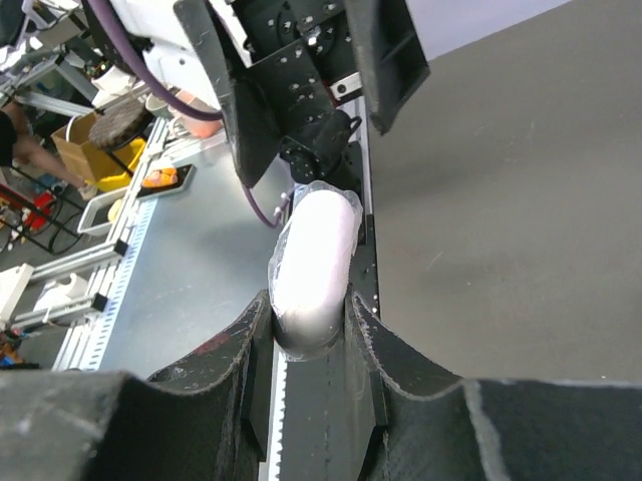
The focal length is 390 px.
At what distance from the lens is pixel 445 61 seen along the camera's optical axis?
65.4 centimetres

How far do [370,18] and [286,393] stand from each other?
0.387 meters

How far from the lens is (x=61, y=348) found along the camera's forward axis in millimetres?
701

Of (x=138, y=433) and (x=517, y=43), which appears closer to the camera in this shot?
(x=138, y=433)

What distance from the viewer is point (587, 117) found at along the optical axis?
466mm

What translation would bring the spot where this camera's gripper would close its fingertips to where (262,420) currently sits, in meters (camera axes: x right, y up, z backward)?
(-0.011, -0.023, 0.053)

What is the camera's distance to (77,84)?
8.172 ft

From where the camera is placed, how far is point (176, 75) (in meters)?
0.455

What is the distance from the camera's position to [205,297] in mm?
597

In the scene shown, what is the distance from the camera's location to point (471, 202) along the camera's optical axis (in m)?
0.477

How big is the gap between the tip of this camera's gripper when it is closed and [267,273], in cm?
42.4

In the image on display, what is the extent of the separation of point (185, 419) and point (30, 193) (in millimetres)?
3595

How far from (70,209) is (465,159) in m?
3.167

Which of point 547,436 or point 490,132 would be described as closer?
point 547,436

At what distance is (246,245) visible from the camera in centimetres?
61.9

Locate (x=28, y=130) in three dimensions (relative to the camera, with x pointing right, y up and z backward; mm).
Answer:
(-1908, 738, -2536)

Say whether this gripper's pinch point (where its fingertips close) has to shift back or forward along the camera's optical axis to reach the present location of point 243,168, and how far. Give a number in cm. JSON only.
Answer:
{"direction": "forward", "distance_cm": 5.7}

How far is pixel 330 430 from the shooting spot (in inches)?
15.82

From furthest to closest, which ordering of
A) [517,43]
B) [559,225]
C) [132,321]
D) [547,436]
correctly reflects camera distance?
1. [132,321]
2. [517,43]
3. [559,225]
4. [547,436]

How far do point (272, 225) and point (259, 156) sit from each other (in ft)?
1.245

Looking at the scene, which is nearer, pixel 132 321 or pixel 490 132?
pixel 490 132

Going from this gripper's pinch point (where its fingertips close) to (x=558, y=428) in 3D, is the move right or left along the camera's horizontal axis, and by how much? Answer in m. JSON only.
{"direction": "right", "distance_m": 0.023}

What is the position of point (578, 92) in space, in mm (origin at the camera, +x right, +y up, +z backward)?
(325, 191, -491)

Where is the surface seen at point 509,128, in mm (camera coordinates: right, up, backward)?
(247, 151, -511)

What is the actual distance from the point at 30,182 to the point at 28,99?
70.3cm

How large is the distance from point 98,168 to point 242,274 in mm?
2231

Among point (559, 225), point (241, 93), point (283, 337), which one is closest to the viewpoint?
point (283, 337)
